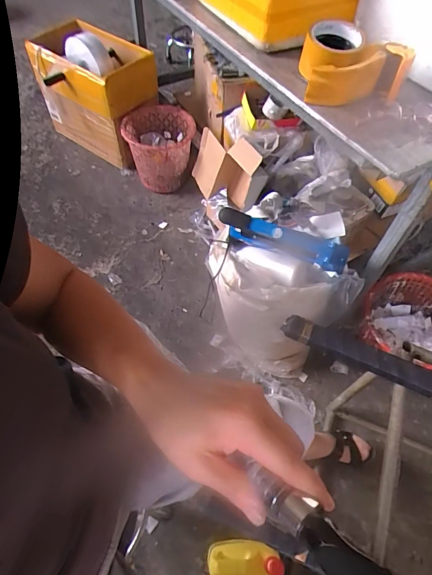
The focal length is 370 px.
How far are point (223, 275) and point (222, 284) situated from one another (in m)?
0.031

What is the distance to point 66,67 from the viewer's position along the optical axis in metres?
1.360

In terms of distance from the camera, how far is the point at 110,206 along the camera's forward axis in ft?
4.953

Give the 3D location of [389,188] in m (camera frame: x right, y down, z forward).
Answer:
(0.562, -0.321, 1.189)

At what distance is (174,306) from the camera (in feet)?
4.182

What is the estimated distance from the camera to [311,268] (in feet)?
2.813

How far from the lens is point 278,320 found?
2.818 ft

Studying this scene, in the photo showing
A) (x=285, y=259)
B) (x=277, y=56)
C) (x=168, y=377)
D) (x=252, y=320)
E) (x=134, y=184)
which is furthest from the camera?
(x=134, y=184)

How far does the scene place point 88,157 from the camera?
165.5 cm

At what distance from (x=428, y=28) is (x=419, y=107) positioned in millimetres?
341

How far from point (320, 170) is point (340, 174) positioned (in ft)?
0.239

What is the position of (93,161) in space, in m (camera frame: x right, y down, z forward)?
(-0.546, -0.562, 1.636)

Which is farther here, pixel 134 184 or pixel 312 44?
pixel 134 184

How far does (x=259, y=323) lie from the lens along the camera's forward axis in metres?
0.947

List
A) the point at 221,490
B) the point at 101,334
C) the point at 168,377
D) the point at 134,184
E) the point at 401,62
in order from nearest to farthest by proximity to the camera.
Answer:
the point at 221,490
the point at 168,377
the point at 101,334
the point at 401,62
the point at 134,184

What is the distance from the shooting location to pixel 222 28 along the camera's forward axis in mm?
709

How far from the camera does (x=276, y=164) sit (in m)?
1.288

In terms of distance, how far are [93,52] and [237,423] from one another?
1574 millimetres

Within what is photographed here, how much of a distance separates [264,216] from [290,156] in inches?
16.43

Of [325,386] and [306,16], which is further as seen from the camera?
[325,386]

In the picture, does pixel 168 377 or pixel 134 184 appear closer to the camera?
pixel 168 377

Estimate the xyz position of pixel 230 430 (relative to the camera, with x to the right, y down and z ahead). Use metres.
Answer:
(0.010, 0.094, 0.241)

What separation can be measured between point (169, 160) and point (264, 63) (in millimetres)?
859
